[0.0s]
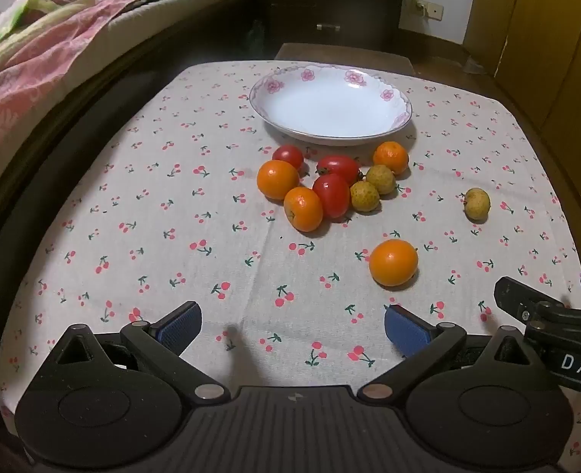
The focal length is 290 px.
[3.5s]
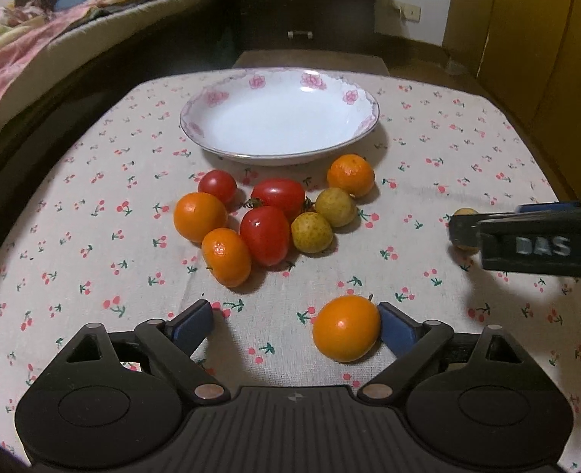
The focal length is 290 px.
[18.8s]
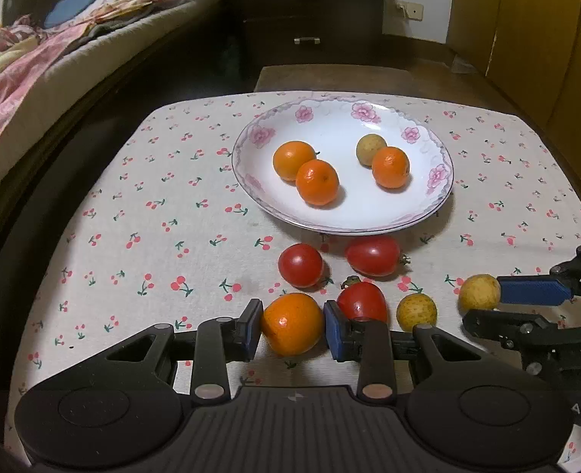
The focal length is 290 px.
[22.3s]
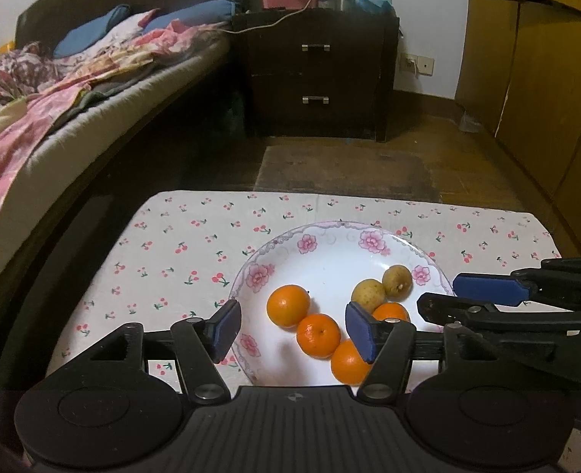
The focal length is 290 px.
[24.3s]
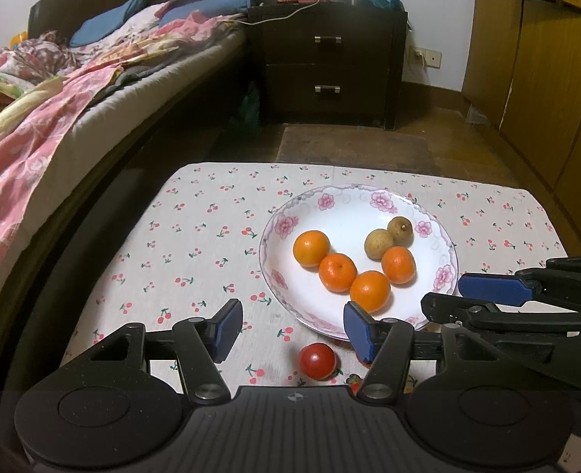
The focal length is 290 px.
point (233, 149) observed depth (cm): 89
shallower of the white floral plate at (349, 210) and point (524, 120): white floral plate at (349, 210)
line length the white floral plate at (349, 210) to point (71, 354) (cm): 34
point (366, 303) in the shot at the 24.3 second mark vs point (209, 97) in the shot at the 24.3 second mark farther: point (209, 97) in the shot at the 24.3 second mark
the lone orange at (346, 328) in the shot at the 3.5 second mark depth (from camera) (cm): 13
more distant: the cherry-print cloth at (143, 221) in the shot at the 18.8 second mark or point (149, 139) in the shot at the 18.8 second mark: point (149, 139) in the shot at the 18.8 second mark
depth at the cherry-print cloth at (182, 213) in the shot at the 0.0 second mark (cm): 24
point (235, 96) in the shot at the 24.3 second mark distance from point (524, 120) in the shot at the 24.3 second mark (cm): 102
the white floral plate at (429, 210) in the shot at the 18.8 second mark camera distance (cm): 18
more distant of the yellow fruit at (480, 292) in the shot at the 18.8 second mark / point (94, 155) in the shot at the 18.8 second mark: point (94, 155) in the shot at the 18.8 second mark
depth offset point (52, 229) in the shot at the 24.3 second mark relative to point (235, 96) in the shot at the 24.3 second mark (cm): -59
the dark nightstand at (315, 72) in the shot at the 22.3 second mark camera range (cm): 86
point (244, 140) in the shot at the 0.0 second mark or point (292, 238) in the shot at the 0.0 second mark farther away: point (244, 140) in the shot at the 0.0 second mark
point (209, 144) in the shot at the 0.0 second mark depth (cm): 29
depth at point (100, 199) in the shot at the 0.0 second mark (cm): 25
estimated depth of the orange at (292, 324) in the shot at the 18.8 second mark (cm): 13
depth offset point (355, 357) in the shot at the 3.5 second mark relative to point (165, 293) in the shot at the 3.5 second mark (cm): -4
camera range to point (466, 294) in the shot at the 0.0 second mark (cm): 19
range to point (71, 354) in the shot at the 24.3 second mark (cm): 20
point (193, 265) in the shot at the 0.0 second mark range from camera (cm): 21
